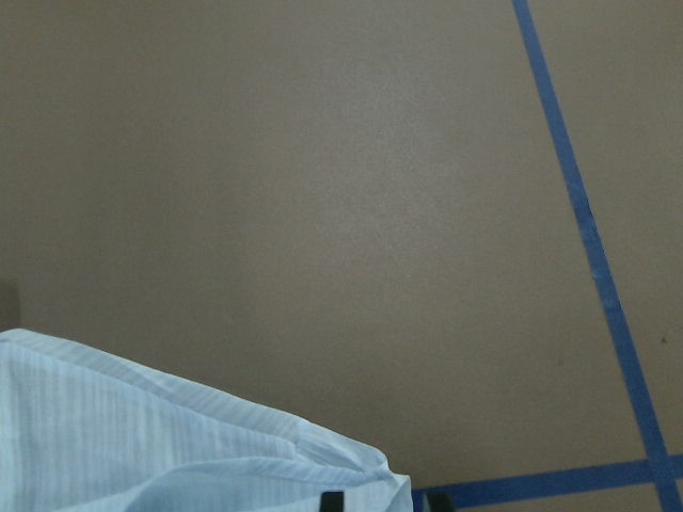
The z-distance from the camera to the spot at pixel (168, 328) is 9.4 inches.
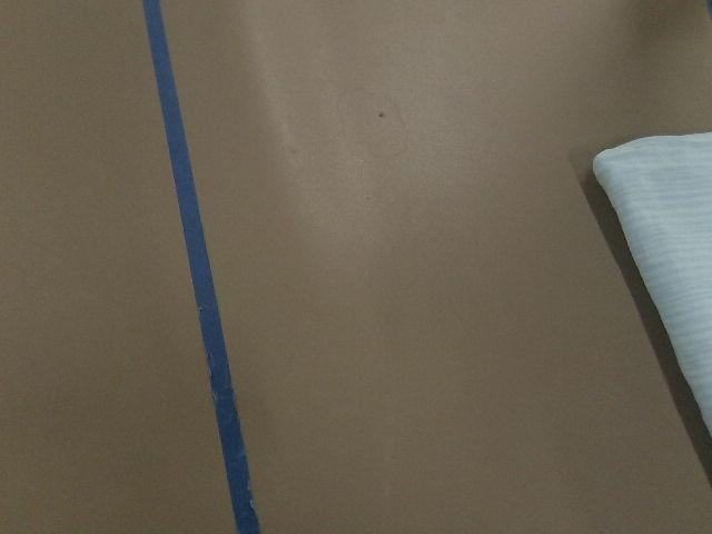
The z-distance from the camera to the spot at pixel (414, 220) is 11.7 inches.
